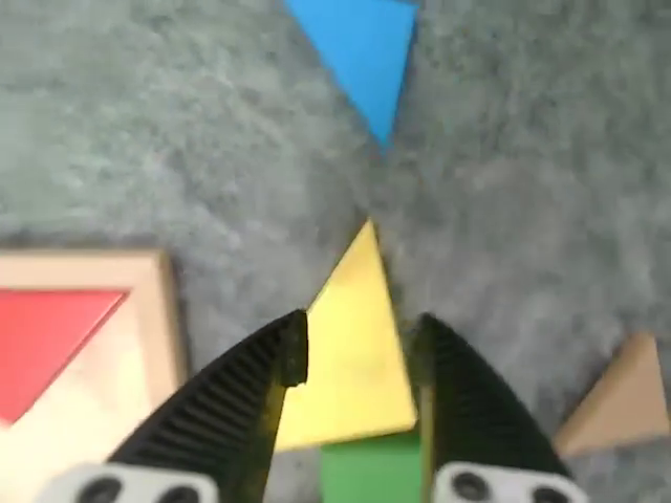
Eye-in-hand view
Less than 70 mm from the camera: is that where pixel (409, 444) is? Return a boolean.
False
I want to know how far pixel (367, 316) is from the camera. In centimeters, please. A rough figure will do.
14 cm
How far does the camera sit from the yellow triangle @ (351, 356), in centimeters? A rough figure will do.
15 cm
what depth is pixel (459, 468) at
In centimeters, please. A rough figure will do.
8 cm
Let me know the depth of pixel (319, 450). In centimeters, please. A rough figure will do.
16 cm
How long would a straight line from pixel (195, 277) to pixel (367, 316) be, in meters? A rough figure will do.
0.06 m
